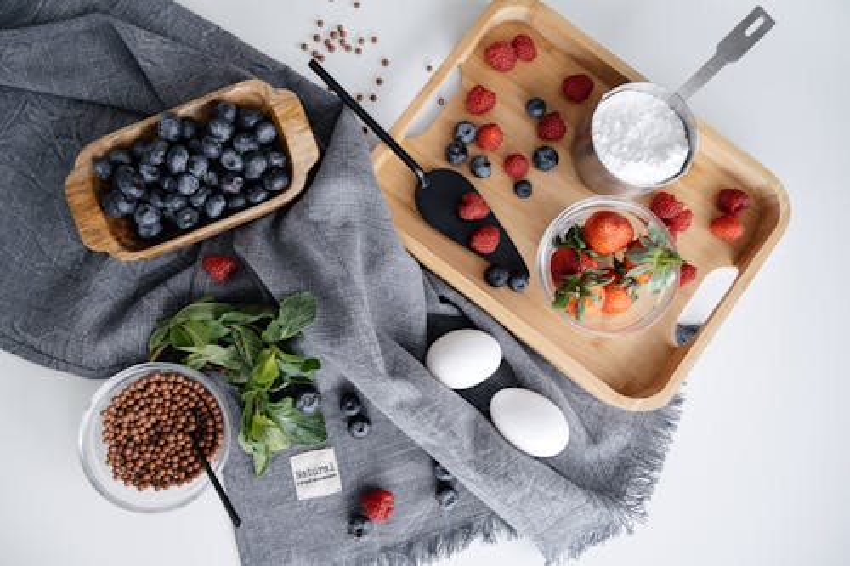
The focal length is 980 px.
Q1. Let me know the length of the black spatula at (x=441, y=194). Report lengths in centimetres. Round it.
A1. 22 cm

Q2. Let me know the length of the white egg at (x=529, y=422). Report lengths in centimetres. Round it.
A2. 6 cm

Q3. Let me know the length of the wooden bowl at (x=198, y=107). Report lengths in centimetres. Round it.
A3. 16 cm

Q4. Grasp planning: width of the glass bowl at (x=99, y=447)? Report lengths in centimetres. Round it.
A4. 10 cm

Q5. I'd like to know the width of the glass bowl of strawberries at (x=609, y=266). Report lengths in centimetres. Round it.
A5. 10 cm

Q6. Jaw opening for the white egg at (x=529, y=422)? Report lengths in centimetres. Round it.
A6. 4 cm

